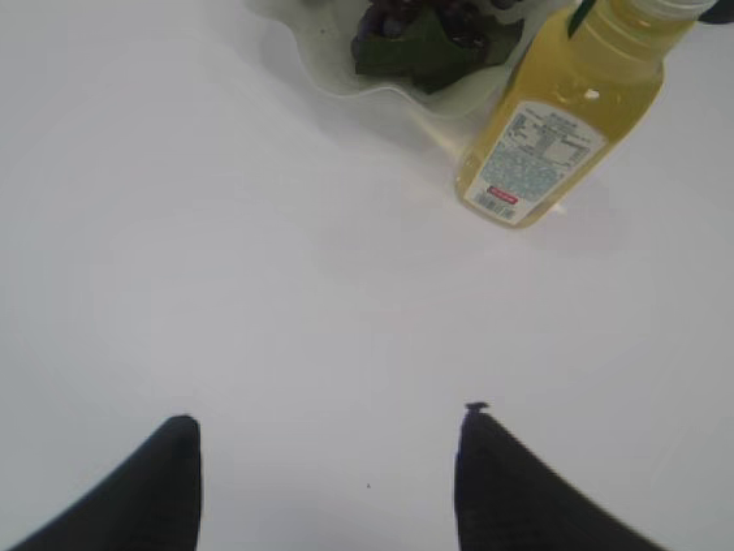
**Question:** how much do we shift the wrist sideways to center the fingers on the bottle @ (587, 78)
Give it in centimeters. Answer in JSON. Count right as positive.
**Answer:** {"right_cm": 11.0}

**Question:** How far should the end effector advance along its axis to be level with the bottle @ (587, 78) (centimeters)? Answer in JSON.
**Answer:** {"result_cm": 18.7}

